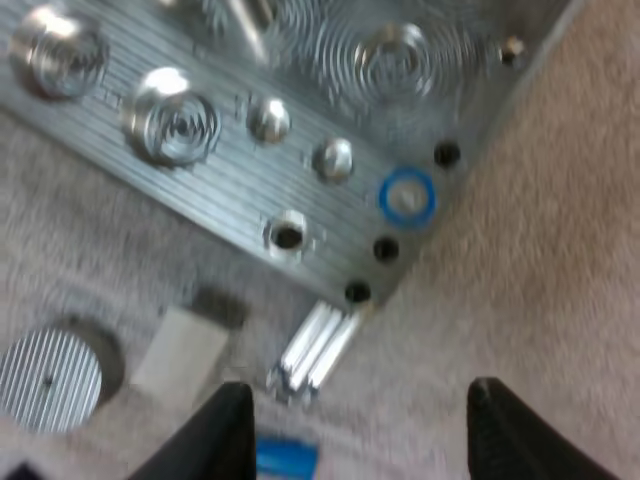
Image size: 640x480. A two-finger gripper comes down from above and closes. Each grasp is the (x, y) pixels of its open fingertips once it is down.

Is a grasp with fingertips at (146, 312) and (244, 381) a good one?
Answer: Yes

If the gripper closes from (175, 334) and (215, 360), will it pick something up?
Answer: No

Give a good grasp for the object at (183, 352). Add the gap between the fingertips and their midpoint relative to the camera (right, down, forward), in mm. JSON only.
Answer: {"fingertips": [[148, 320], [245, 368]], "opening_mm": 53, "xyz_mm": [-64, 46, 299]}

